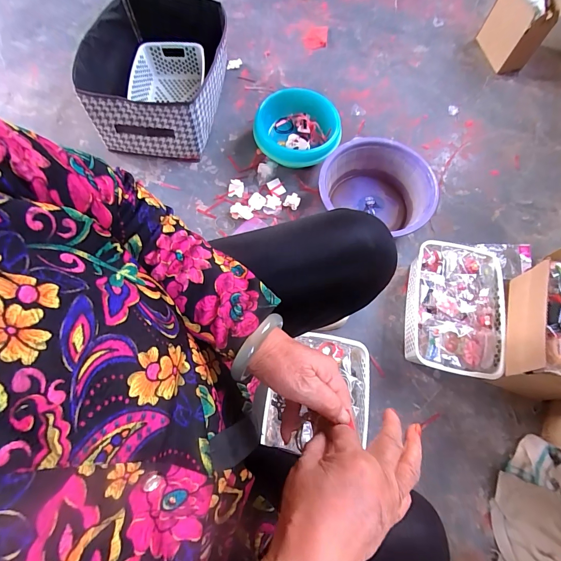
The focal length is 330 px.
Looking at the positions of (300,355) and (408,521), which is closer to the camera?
(300,355)

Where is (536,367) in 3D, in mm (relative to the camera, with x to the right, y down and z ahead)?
(465, 157, 598)

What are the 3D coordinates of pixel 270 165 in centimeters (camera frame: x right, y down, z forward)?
(-3.0, -33.5, 95.3)

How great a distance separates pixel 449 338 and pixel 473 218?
1.329 feet

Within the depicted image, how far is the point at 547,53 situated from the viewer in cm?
111.4

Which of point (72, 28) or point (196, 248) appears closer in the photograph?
point (196, 248)

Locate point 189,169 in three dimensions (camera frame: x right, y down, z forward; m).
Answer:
(-0.266, -0.327, 0.962)

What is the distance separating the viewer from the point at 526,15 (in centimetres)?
96.4

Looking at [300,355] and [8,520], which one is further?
[300,355]

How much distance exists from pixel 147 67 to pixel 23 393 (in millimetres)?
1225

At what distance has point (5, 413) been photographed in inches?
5.44

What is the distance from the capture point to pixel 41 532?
0.467 ft

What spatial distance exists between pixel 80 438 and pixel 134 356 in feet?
0.163

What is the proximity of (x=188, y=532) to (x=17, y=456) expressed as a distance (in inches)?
4.83

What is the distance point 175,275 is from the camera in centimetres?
30.6

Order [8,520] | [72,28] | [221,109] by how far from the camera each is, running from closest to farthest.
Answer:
[8,520] → [221,109] → [72,28]

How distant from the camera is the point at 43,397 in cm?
15.2

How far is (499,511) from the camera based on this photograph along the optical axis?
68.2 centimetres

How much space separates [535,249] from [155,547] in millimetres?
1103

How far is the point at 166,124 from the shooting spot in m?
0.871

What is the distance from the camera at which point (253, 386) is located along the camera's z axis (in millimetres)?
405

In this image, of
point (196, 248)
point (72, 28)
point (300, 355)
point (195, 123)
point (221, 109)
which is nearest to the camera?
point (300, 355)

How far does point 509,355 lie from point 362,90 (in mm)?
907
